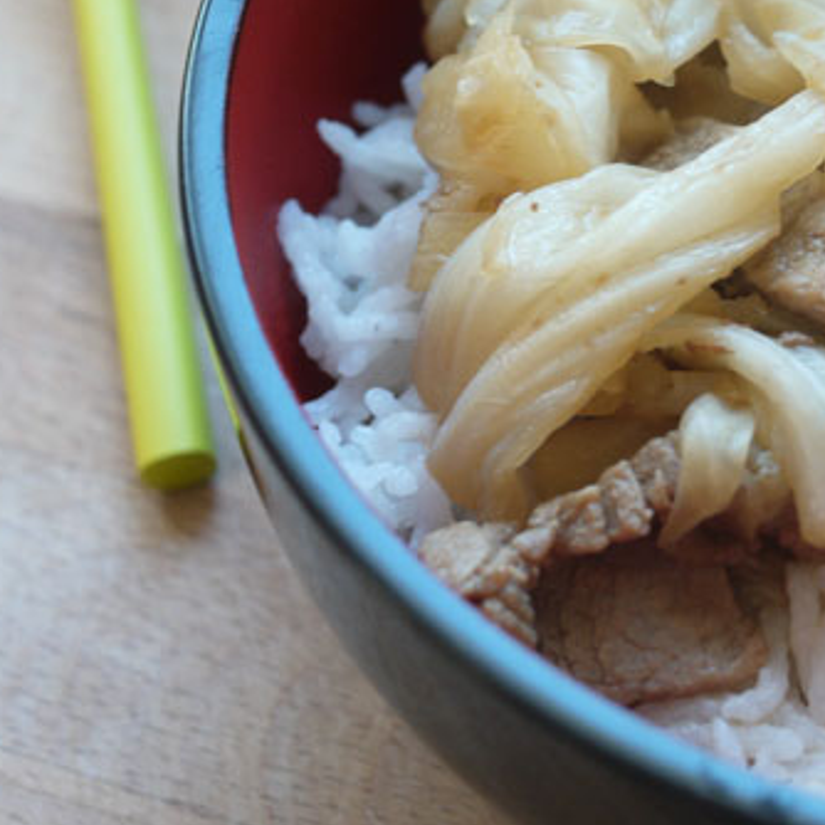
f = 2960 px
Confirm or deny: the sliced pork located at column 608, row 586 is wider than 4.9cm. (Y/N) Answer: N
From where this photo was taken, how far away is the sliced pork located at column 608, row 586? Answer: 30.0cm
